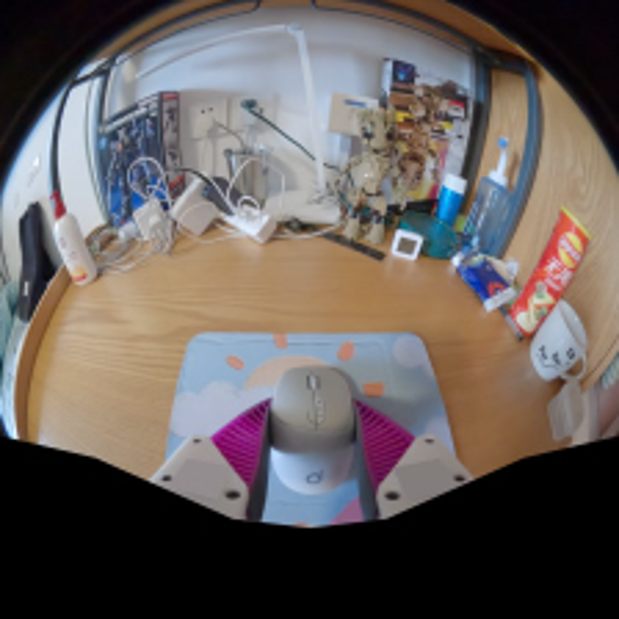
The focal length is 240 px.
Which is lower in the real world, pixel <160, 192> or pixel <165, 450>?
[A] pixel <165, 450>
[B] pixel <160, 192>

A

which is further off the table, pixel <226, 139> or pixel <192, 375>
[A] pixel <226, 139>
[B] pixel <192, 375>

A

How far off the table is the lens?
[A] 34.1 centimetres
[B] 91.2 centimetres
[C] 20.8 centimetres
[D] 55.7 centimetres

C

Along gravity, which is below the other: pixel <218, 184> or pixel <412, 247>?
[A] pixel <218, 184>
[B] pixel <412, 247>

B

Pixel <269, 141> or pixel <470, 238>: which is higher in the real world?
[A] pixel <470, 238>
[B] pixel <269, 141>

B

